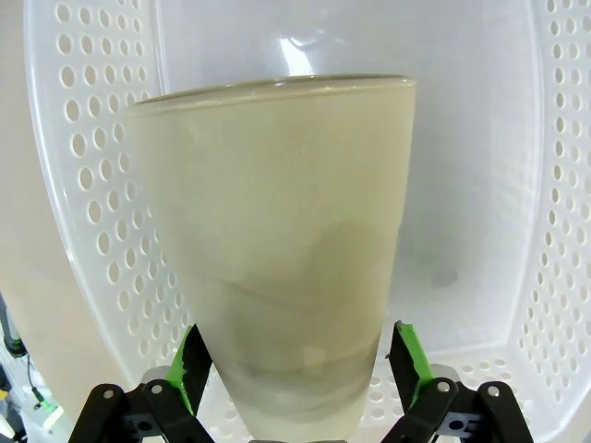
estimated depth of the spot at x=78, y=291: 19.9 cm.
the spot at x=296, y=193 range from camera: 6.8 cm.
est. distance the spot at x=453, y=162 to the spot at x=137, y=79: 15.5 cm.
